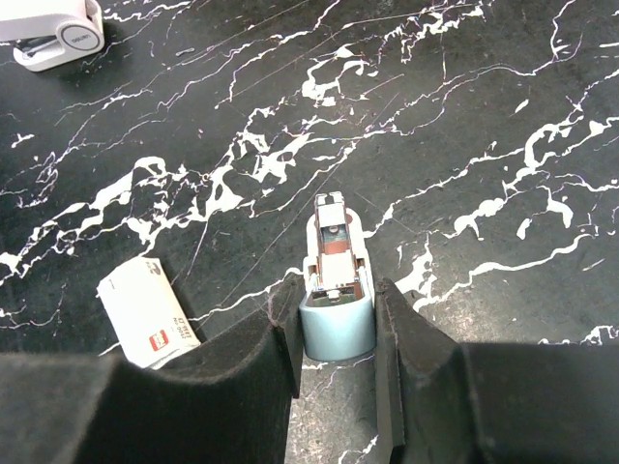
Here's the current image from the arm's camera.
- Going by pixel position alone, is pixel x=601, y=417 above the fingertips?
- No.
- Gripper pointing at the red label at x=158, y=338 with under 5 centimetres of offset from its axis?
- no
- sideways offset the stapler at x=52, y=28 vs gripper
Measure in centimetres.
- For the stapler at x=52, y=28: 18.2 centimetres left.
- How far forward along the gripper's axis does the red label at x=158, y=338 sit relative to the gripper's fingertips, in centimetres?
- About 1.0 centimetres along the axis.
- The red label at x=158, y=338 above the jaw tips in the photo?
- No.
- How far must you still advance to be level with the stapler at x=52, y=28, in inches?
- Something like 7.3 inches.
